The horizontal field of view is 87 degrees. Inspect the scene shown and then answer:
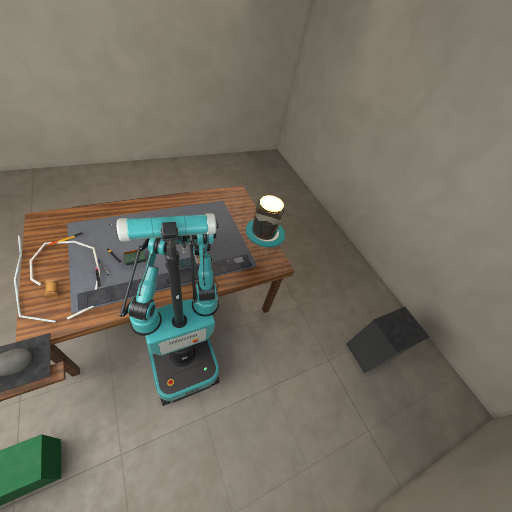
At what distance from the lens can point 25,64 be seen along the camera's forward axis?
107.27 inches

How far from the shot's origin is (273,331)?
262.9cm

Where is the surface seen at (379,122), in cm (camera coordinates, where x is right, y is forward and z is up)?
(130.9, 285.8, 141.4)

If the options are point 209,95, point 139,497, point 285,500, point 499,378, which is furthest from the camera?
point 209,95

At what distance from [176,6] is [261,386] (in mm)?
3889

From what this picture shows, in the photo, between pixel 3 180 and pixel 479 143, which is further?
pixel 3 180

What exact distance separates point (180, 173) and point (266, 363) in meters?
2.89

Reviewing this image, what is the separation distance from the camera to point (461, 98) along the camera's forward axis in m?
2.15

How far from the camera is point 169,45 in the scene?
3.08m

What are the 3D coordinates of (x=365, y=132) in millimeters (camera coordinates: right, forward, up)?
(1236, 3045, 1394)

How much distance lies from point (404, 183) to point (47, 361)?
323.2cm

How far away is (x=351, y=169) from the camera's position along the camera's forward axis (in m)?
3.35

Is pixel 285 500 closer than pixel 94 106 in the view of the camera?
Yes

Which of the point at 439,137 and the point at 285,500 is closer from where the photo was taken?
the point at 285,500

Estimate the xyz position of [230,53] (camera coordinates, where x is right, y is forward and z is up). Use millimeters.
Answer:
(-320, 3382, 2539)

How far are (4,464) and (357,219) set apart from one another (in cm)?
371.1

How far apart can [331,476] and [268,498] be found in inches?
19.38

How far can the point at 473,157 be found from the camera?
2165 millimetres

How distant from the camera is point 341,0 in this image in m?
2.95

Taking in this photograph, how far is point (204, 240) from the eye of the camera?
1392 millimetres

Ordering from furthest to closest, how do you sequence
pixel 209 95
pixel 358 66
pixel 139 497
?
pixel 209 95
pixel 358 66
pixel 139 497

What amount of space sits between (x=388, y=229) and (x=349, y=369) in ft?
5.21

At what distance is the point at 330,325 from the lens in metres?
2.78
